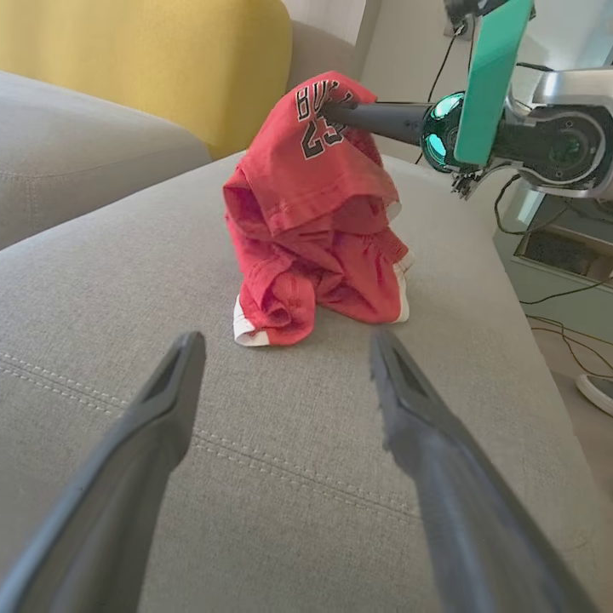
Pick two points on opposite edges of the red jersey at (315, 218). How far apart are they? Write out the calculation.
True size: about 16.6 cm
Opposite edges: (305, 81), (322, 307)
Apparent size = sqrt((322 - 305)^2 + (307 - 81)^2) = 227 px
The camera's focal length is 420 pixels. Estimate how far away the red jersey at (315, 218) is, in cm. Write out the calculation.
Distance = focal length * true size / apparent size = 420 * 16.6 / 227 = 30.7 cm
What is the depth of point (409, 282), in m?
0.412
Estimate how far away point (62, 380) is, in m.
0.267
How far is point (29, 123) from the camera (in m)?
0.642
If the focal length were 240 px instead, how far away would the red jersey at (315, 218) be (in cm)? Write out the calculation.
Distance = focal length * true size / apparent size = 240 * 16.6 / 227 = 17.6 cm
